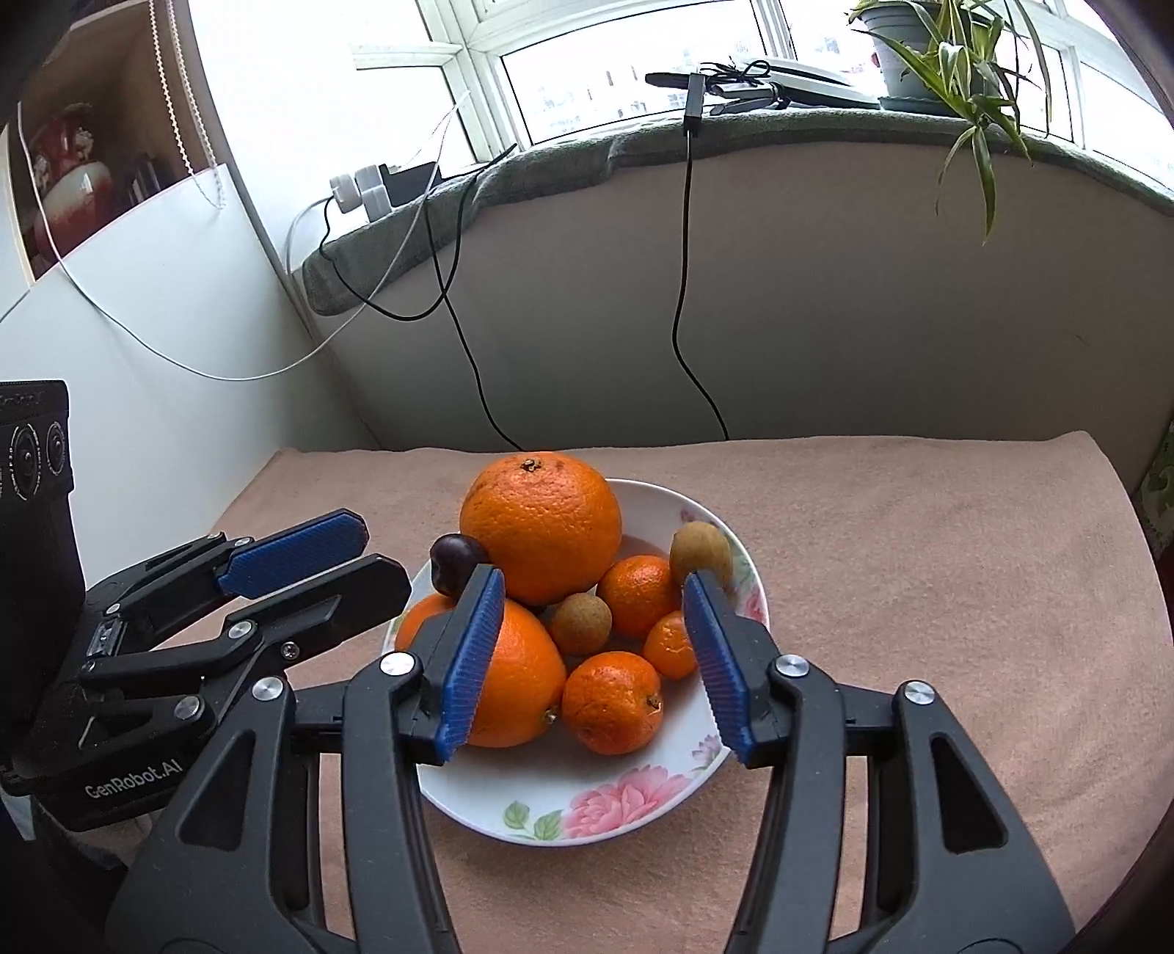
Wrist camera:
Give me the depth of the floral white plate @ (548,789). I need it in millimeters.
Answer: Approx. 142 mm.
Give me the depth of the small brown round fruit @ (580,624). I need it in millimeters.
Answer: Approx. 171 mm.
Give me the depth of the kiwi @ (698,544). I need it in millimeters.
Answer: Approx. 178 mm.
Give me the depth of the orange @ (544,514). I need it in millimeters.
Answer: Approx. 178 mm.
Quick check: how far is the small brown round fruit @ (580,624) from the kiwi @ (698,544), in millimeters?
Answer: Approx. 57 mm.
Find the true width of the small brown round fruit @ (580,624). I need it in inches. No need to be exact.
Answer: Approx. 1 in.
